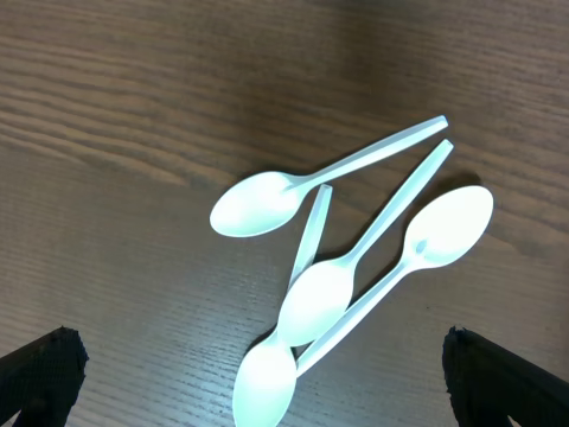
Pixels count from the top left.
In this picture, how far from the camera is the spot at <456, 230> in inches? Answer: About 9.7 inches.
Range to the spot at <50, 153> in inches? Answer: About 10.3 inches.
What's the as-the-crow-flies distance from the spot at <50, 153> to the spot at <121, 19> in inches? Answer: About 4.3 inches.
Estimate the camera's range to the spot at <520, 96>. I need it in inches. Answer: About 10.3 inches.
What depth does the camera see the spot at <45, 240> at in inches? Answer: About 10.2 inches.
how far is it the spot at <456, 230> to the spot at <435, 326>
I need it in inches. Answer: About 2.5 inches.
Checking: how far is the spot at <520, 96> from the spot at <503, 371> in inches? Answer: About 9.6 inches.
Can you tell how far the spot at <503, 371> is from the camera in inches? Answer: About 3.0 inches.
